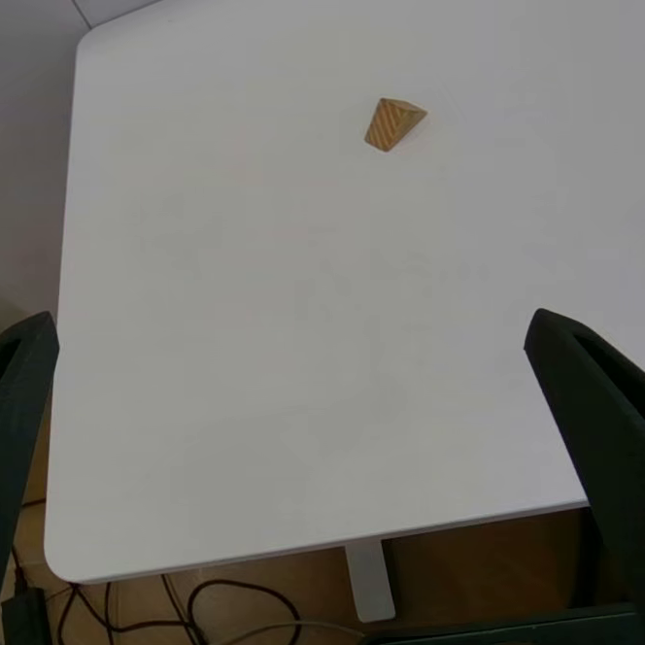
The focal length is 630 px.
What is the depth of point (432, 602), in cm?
100.3
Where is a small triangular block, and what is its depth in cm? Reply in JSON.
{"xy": [398, 115], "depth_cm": 47.6}
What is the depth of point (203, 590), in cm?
112.0
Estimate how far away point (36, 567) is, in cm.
124.8
